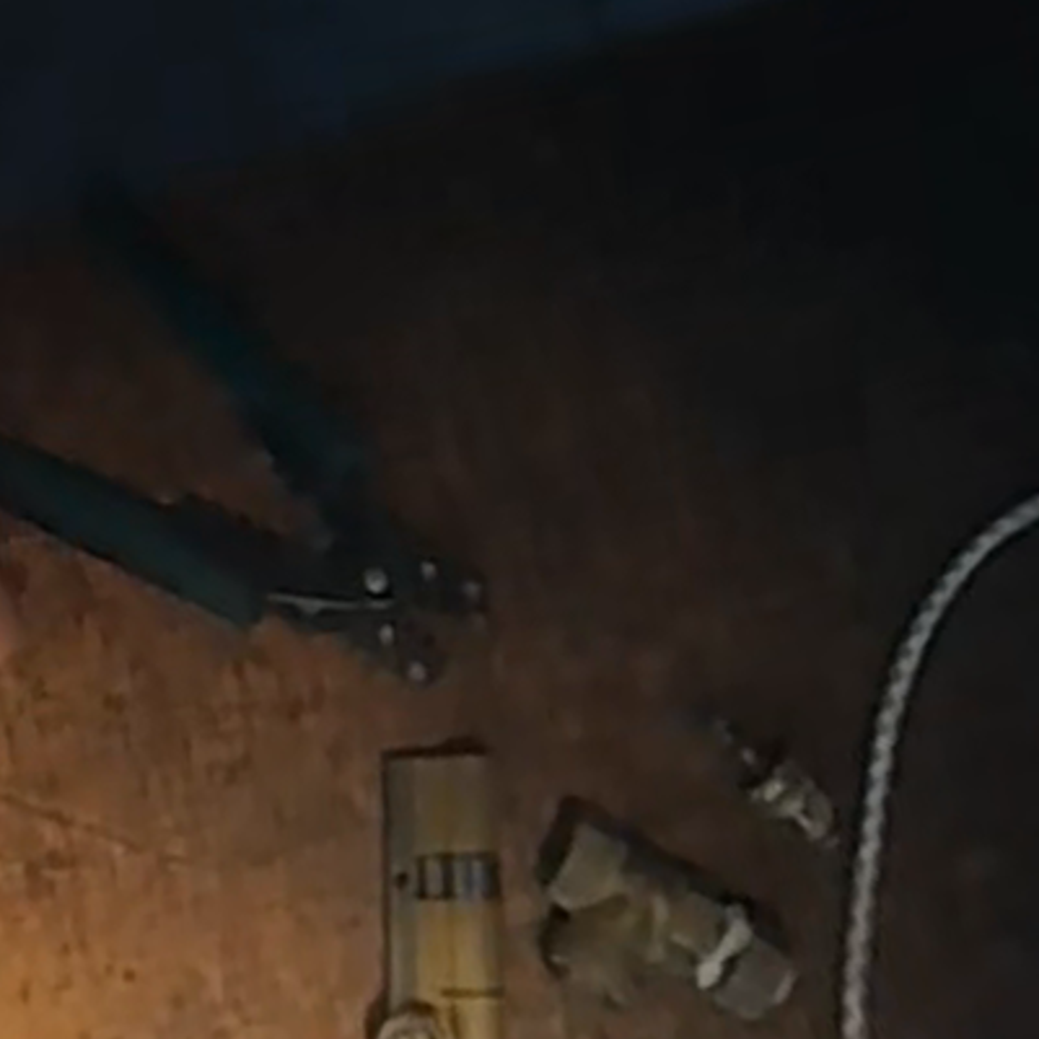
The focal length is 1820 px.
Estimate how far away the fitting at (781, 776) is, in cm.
50.5
